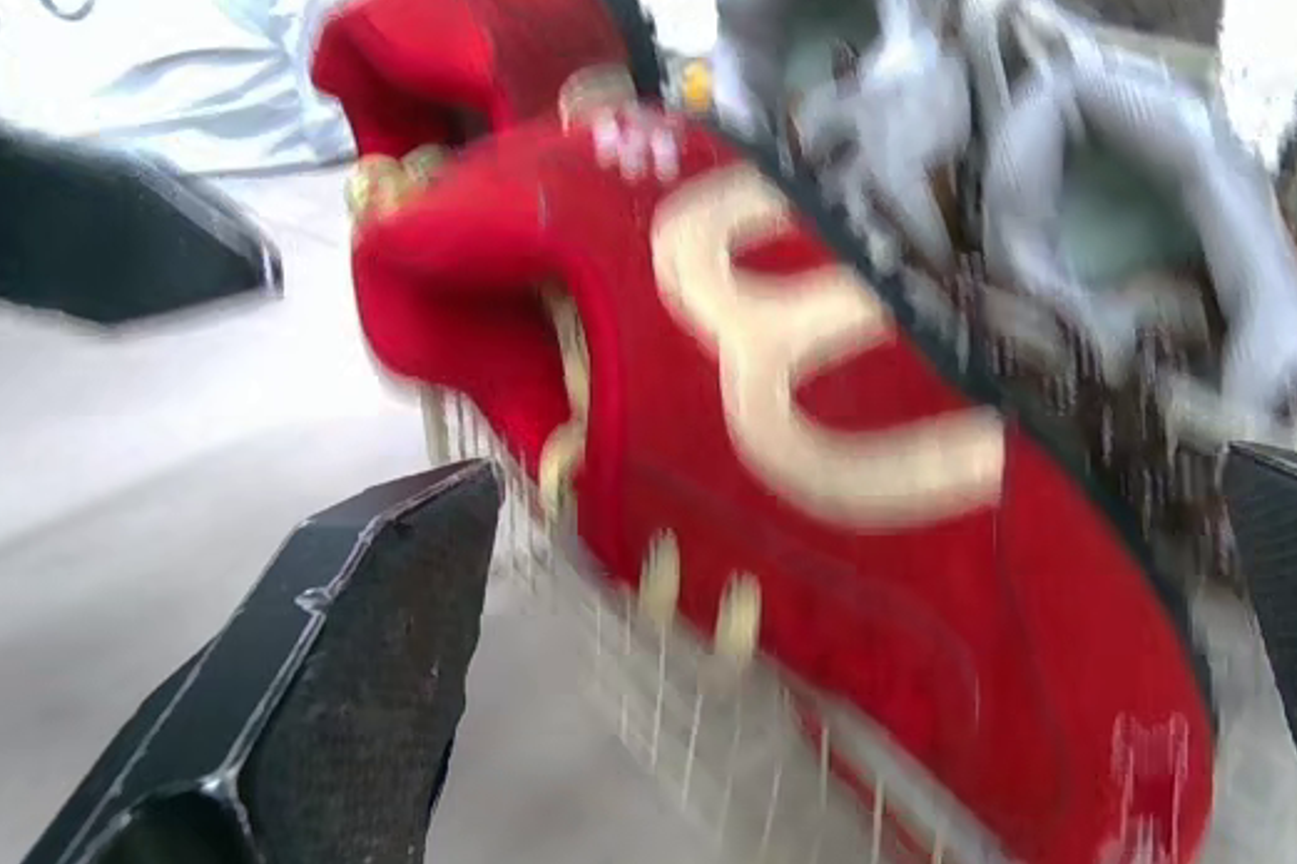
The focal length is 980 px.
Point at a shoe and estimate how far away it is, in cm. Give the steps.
Pixel: (767, 449)
Endpoints: (703, 631), (958, 361)
Span in pixels = √((958 - 703)² + (631 - 361)²) = 371 px
Actual span ≈ 5.5 cm
Distance from the camera = focal length · actual span / span in pixels = 980 · 5.5 / 371 = 14.5 cm
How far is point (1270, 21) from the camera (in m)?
0.20
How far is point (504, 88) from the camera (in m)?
0.19
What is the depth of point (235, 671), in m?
0.06
